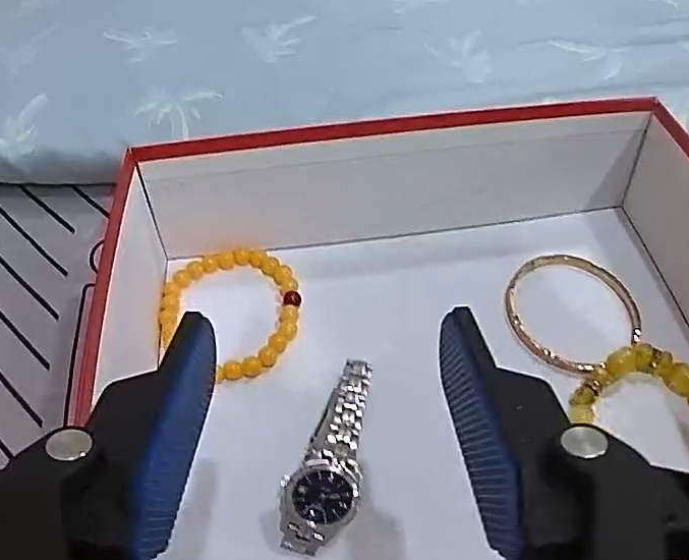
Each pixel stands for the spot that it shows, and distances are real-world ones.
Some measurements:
### how far the spot at pixel (x=546, y=28) from the spot at pixel (x=105, y=174)
26.6 cm

### The spot at pixel (x=275, y=495) is how far from the camera?
21.0 cm

### Say how far the spot at pixel (x=350, y=29) is from the spot at pixel (x=638, y=90).
16.7 cm

